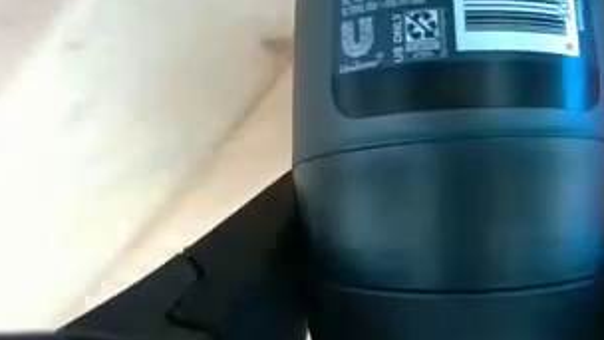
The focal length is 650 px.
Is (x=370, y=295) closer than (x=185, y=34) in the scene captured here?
Yes

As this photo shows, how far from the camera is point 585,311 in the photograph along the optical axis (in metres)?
0.075

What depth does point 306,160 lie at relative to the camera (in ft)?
0.271

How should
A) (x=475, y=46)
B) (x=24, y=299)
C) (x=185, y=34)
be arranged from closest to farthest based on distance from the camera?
(x=475, y=46), (x=185, y=34), (x=24, y=299)

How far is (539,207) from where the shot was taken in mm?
71

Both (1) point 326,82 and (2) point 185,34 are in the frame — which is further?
(2) point 185,34

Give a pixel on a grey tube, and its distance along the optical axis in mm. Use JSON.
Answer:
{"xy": [459, 38], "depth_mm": 69}

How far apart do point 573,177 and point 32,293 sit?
0.134m

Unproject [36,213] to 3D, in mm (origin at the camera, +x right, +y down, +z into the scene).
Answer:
(-59, 9, 159)

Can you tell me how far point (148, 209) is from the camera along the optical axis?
0.513 feet

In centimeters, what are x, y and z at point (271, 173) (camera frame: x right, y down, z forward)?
(-0.6, 0.1, 15.1)

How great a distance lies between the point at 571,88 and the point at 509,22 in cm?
1.1

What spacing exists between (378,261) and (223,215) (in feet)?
0.273

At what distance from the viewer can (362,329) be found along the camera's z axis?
7.8cm

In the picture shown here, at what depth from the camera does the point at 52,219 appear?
15.9 cm

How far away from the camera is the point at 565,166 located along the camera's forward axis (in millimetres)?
71

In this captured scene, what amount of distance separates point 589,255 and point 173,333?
47mm

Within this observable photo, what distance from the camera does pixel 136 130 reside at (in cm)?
15.1
